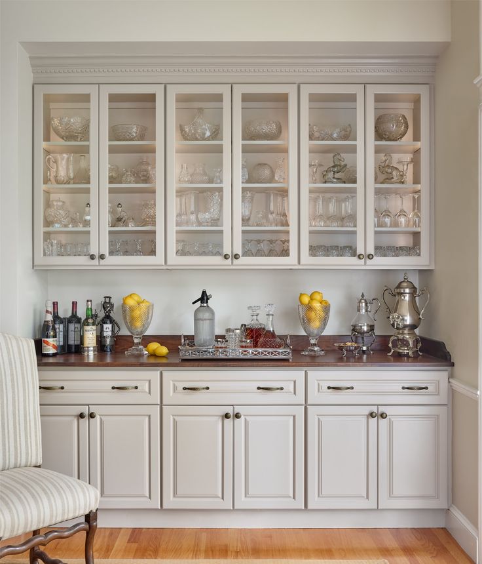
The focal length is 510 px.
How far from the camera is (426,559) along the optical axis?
2426 mm

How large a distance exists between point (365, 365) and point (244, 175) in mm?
1294

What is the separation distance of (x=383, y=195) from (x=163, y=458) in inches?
77.7

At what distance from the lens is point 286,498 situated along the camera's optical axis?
104 inches

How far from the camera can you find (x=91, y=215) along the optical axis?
2988 mm

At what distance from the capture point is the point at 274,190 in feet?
9.96

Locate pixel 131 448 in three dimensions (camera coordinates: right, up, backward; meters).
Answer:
(-0.58, -0.88, -2.66)

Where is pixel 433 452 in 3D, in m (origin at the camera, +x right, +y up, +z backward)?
(1.02, -0.90, -2.67)

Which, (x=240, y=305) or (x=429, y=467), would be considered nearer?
(x=429, y=467)

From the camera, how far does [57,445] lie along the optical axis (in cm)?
267

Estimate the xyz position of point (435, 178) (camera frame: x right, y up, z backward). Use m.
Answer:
(1.13, 0.60, -2.95)

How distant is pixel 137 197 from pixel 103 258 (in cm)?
43

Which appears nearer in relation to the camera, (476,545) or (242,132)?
(476,545)

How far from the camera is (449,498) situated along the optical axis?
2.67 m

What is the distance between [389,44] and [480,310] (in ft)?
4.98

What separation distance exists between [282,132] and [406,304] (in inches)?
49.6

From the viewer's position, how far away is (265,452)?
265 cm

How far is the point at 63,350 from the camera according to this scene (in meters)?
3.02

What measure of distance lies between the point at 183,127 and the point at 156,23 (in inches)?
22.2

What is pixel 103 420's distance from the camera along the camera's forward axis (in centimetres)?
267
